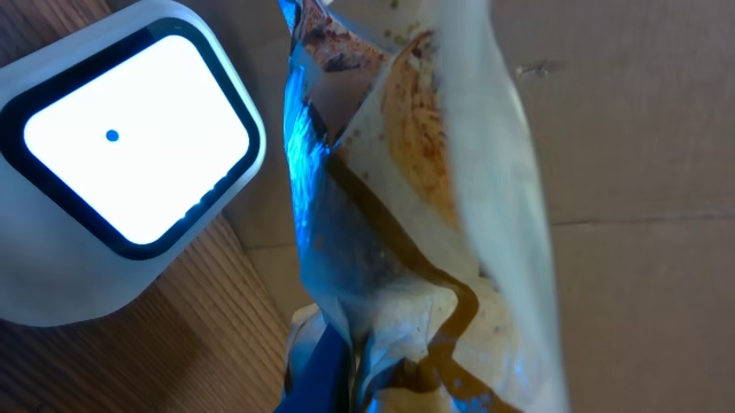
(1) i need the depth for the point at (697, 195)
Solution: Somewhere near 19.2 cm.
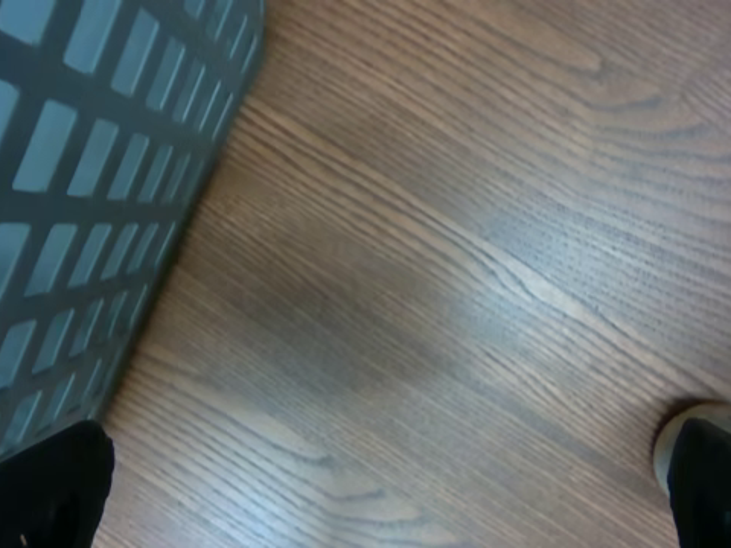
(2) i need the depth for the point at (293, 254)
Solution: Somewhere near 30.1 cm.
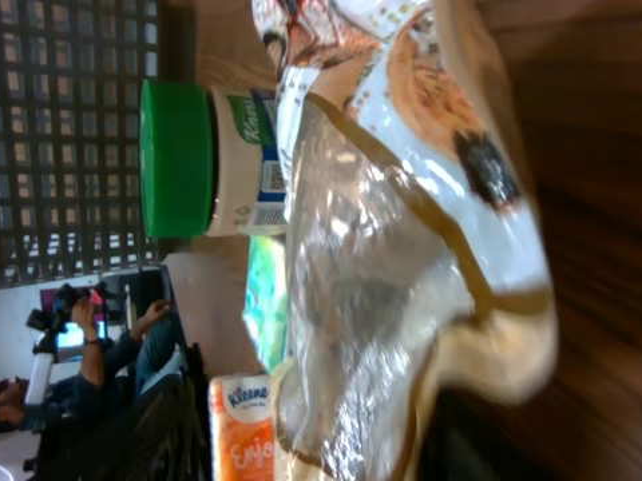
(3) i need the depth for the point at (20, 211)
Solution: Somewhere near 48.7 cm.
